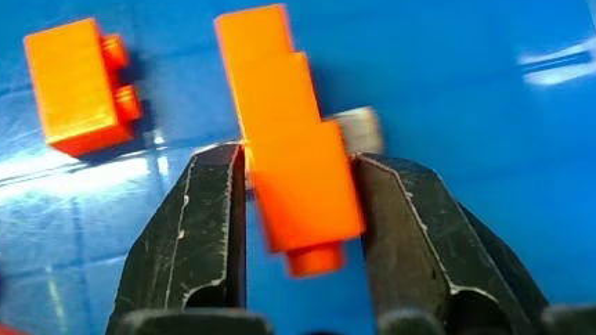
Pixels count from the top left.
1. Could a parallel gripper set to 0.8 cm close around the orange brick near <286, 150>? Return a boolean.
False
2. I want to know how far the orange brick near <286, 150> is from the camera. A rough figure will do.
The camera is 0.10 m from the orange brick near <286, 150>.
